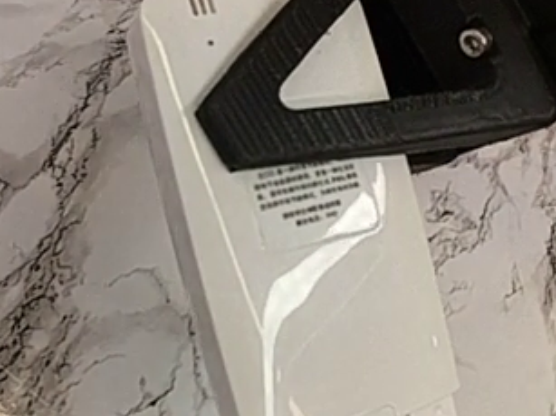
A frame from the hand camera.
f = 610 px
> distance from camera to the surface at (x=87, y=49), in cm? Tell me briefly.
33.1 cm or so.
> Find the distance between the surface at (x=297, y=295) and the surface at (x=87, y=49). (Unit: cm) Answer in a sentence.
That's roughly 26.2 cm.
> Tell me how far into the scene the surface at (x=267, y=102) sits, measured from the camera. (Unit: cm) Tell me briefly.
11.8 cm.
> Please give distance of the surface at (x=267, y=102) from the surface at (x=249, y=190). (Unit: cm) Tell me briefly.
About 1.8 cm.
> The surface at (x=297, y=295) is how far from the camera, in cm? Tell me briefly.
Roughly 12.1 cm from the viewpoint.
